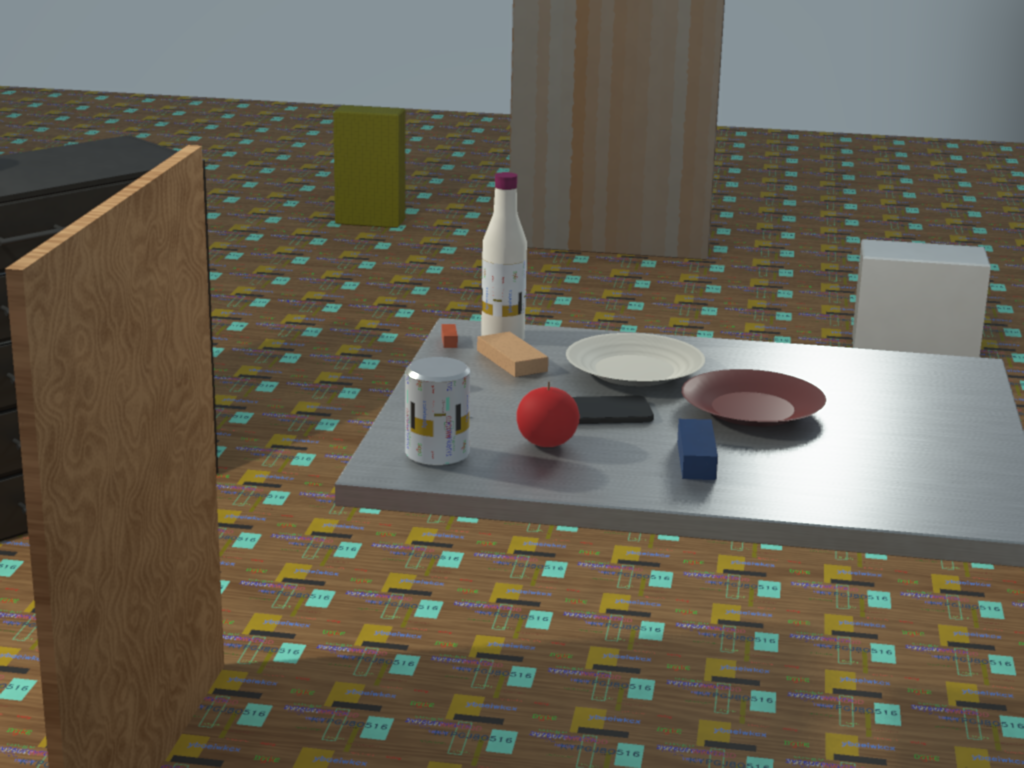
| shallower of the bottle @ (x=504, y=263) and the can @ (x=437, y=411) | the can |
| the point at (x=707, y=475)/the block @ (x=449, y=335) closer to camera | the point at (x=707, y=475) |
| more distant: the plate @ (x=754, y=396) or the point at (x=928, y=250) | the point at (x=928, y=250) |
| the point at (x=515, y=222) depth from viewpoint | 8 feet |
| the point at (x=72, y=461) depth estimate | 7 feet |
